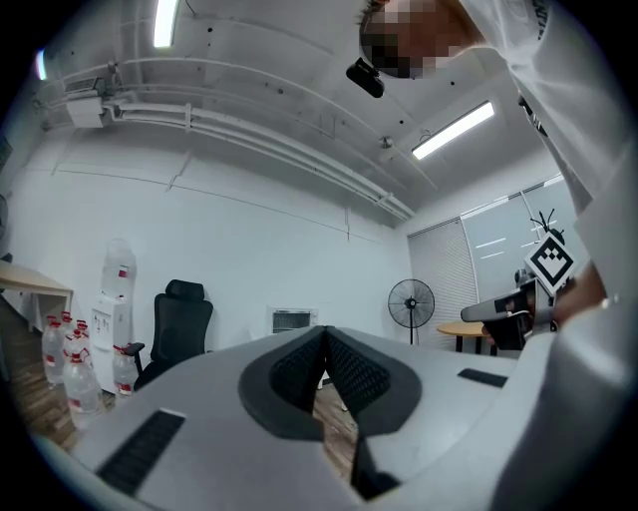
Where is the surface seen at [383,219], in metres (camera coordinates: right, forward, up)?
(1.267, 2.974, 0.734)

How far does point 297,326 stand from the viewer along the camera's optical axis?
1139 mm

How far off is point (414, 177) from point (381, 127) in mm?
1401

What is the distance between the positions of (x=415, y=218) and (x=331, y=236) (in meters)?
1.852

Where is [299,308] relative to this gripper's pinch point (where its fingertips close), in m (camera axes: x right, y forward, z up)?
(-0.196, 1.066, -0.394)

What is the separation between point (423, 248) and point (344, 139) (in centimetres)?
238.7

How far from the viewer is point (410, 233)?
270.7 centimetres

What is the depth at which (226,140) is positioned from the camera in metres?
1.279

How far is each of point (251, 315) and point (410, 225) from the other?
306.1cm

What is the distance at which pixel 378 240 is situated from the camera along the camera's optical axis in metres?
2.674

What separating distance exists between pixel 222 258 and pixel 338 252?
1443mm

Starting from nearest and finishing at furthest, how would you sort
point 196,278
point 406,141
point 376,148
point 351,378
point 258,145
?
point 351,378 → point 196,278 → point 258,145 → point 406,141 → point 376,148

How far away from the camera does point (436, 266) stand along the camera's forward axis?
86.86 inches

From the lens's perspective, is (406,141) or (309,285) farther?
(406,141)

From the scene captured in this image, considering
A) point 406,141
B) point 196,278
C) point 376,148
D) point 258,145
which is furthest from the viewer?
point 376,148

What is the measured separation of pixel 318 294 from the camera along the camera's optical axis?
1790 mm

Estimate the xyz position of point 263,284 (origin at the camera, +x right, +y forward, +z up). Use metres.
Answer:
(-0.615, 1.492, -0.322)

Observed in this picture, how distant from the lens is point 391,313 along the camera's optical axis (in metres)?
2.105

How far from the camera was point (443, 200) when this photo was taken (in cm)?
222.6

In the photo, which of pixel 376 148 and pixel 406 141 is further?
pixel 376 148

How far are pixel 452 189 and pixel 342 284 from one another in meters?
2.602

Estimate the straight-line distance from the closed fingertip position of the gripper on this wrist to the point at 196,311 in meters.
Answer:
1.492

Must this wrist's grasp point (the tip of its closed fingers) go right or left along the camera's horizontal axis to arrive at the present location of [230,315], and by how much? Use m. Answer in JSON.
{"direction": "left", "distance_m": 0.887}

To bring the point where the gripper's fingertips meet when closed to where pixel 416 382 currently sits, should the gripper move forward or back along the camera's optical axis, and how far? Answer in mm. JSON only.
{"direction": "back", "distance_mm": 66}

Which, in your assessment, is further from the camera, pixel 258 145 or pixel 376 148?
pixel 376 148

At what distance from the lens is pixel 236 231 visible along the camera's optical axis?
1468 millimetres

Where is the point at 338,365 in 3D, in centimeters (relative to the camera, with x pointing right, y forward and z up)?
(1.1, 9.2, -7.9)
